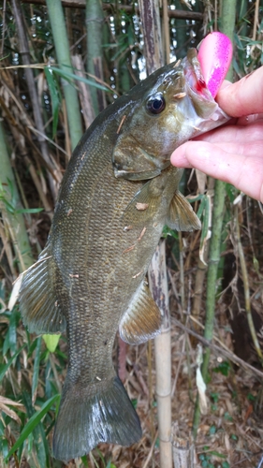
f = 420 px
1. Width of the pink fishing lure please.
About 2.2 centimeters.
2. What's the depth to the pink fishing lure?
About 28.4 centimeters.
